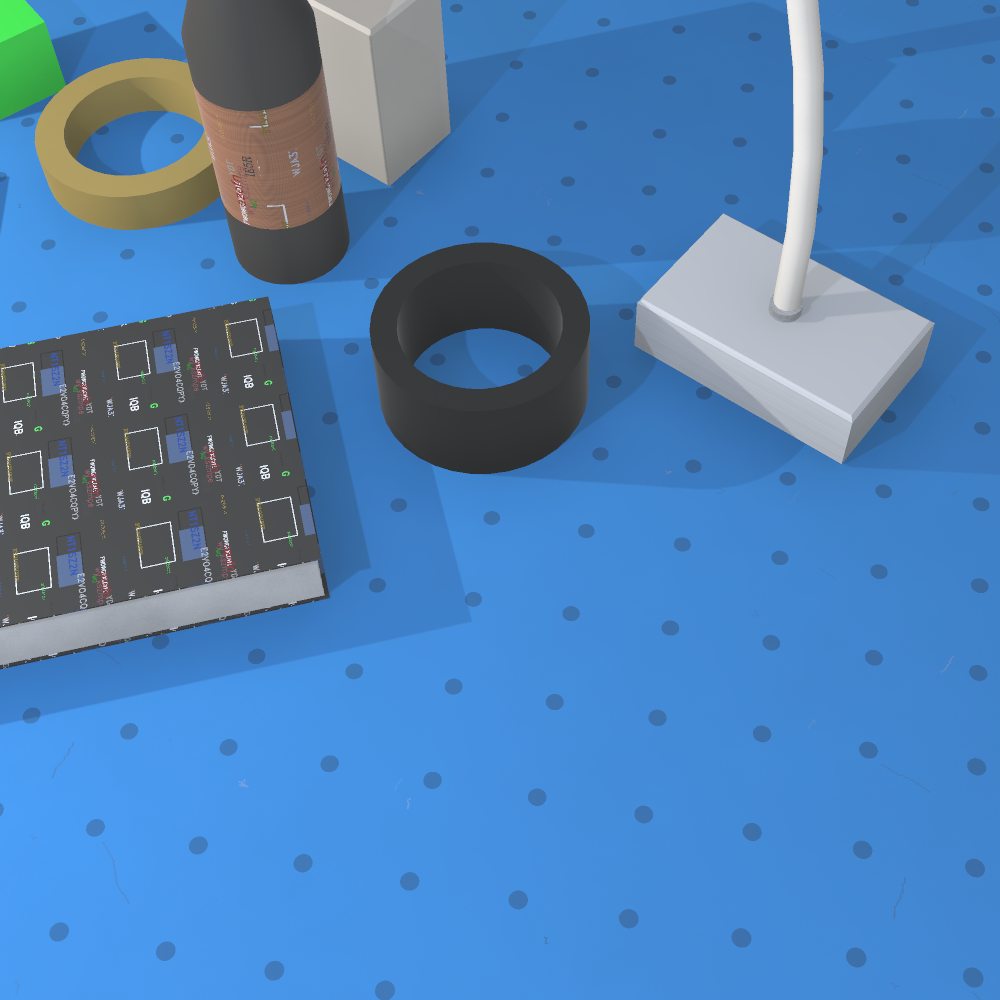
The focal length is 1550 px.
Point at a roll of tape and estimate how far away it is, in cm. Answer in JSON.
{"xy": [481, 302], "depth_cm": 75.4}
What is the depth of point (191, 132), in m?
0.86
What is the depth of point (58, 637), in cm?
66.4
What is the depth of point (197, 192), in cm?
81.2
